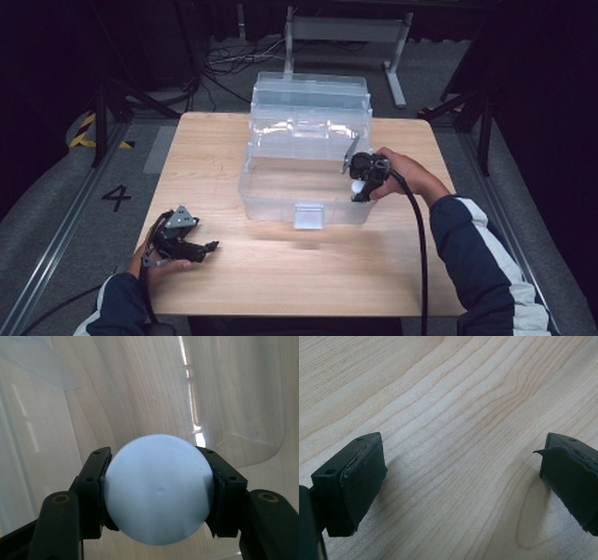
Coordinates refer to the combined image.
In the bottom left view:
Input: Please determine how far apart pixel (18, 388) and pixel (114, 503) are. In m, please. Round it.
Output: Around 0.13 meters
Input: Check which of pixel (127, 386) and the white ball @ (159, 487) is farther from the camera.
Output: Pixel (127, 386)
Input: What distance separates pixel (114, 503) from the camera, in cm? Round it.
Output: Around 8 centimeters
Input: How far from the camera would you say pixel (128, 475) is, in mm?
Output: Around 78 millimeters
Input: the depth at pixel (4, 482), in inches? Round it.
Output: Around 6 inches
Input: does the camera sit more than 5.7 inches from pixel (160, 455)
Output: No
